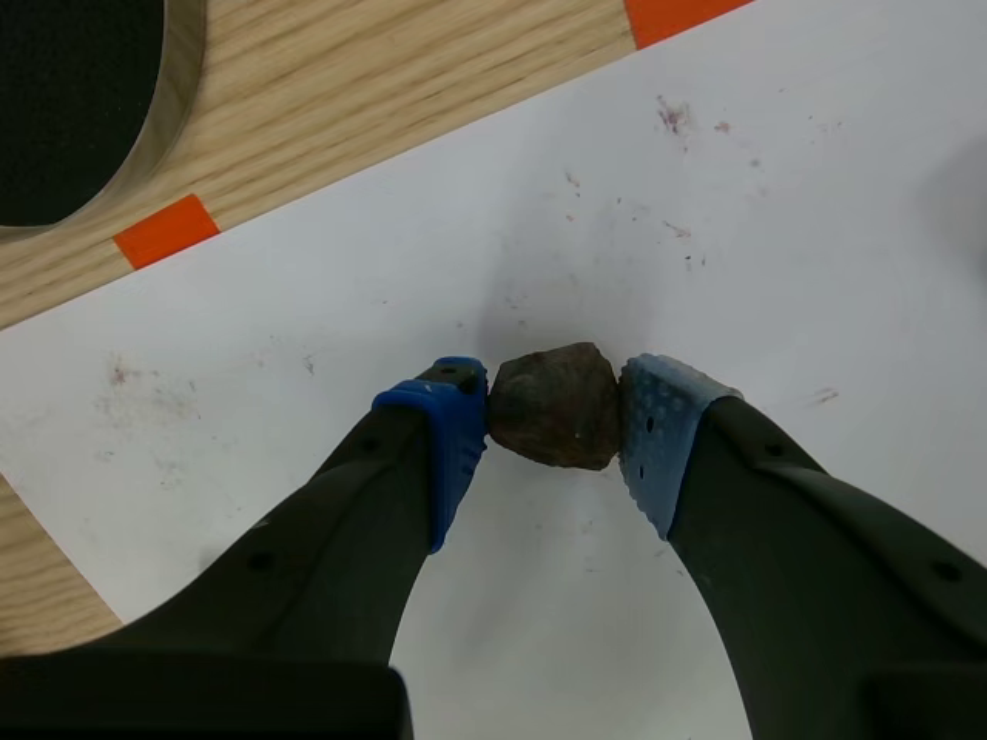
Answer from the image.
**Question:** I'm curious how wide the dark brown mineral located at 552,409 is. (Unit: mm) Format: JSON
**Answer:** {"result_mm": 27}

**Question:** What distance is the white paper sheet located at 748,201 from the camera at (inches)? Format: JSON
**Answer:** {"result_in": 4.3}

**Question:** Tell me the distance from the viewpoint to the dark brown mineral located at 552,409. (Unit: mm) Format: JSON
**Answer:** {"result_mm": 122}

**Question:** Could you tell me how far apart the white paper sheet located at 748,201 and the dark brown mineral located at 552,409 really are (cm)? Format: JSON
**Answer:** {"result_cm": 5.3}

